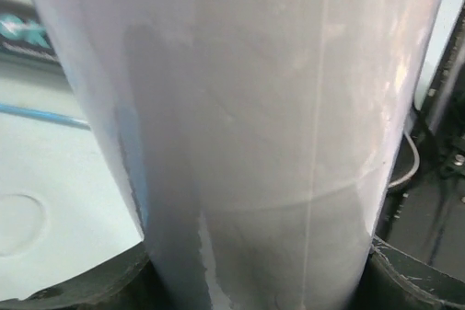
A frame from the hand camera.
Operator: Distance of the tube from the gripper fingertips?
[1] 0.05 m [2] 0.10 m
Robot: 2
